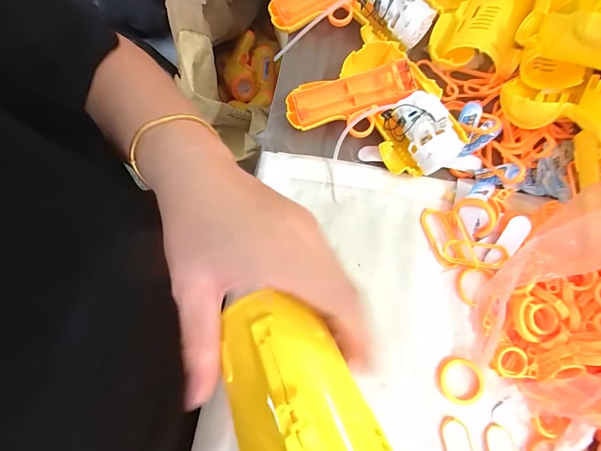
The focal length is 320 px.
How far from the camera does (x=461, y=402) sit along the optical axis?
0.251 meters

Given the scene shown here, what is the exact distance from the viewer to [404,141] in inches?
11.96

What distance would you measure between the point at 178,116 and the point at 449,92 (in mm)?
265

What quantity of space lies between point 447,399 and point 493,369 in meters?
0.043

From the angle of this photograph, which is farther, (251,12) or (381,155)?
(251,12)

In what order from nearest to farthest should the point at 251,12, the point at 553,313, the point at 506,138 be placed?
1. the point at 553,313
2. the point at 506,138
3. the point at 251,12

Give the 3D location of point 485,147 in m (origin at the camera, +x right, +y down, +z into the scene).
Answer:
(0.174, -0.074, 0.299)

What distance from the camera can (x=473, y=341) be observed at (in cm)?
26.5

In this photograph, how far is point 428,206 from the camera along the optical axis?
29.2cm

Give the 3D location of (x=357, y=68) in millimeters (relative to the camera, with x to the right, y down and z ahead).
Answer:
(56, -154, 312)

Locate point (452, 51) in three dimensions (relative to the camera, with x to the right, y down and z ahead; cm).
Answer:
(14.5, -16.6, 30.3)

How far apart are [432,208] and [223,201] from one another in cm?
21.0

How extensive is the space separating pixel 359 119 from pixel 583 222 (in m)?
0.184

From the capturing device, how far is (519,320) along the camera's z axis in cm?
24.9

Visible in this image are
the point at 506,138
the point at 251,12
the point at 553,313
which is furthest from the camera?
the point at 251,12

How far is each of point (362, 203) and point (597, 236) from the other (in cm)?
16.9

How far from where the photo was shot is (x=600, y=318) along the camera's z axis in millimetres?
242

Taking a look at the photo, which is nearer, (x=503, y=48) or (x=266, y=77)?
(x=503, y=48)

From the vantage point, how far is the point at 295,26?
0.324 meters

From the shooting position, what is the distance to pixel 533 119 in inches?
10.78

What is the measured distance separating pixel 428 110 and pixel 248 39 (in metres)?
0.578

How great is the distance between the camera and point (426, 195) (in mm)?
295

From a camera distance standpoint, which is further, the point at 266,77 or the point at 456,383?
the point at 266,77
